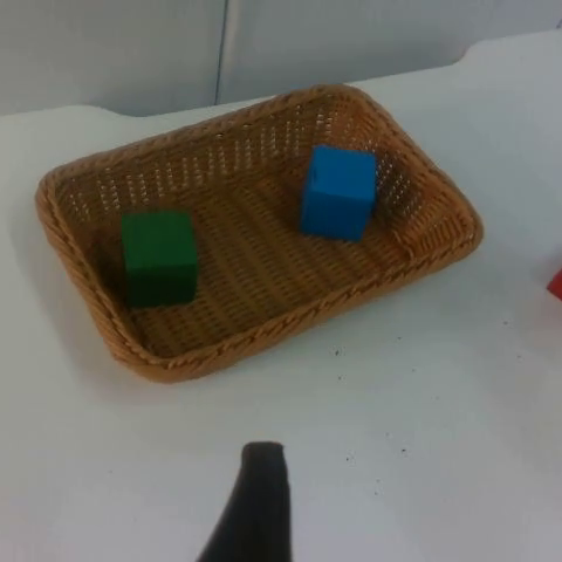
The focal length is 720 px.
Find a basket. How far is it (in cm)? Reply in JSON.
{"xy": [271, 281], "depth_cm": 54.9}
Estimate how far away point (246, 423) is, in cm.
49.2
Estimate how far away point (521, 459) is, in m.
0.497
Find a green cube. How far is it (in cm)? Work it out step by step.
Position in the image: (157, 239)
Edges: (156, 212), (164, 305)
Span in pixels = √((164 - 156)² + (305 - 212)²) = 93 px
Actual span ≈ 6.6 cm
Distance from the camera = focal length · actual span / span in pixels = 720 · 6.6 / 93 = 51.1 cm
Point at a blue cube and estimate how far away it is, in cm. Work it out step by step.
Position in the image: (338, 190)
Edges: (332, 238), (346, 150)
Span in pixels = √((346 - 332)² + (238 - 150)²) = 89 px
Actual span ≈ 6.9 cm
Distance from the camera = focal length · actual span / span in pixels = 720 · 6.9 / 89 = 55.8 cm
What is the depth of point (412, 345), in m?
0.541
